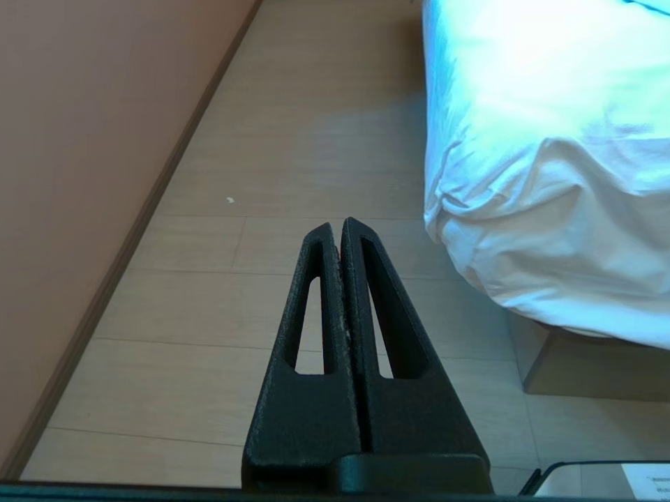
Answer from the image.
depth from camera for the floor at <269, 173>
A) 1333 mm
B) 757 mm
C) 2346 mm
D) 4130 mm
A
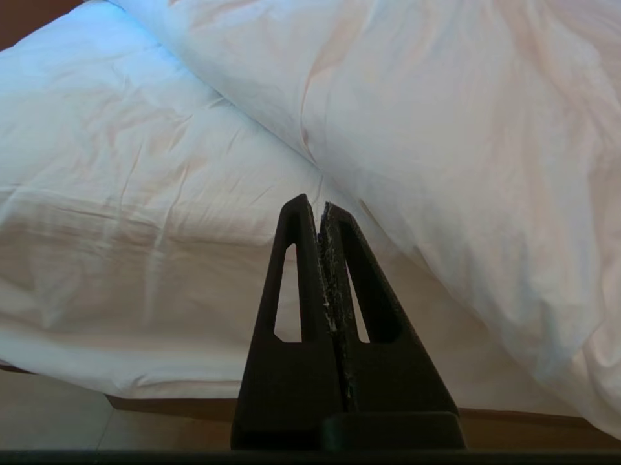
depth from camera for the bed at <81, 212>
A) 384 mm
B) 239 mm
A
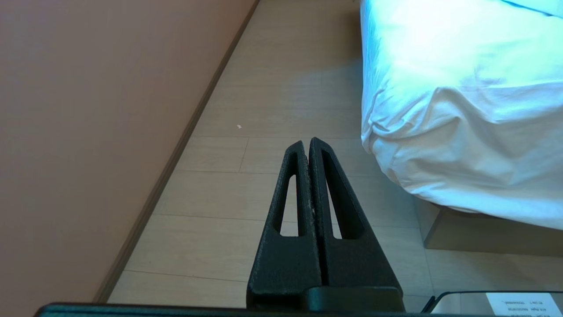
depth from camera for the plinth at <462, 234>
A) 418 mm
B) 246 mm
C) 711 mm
C
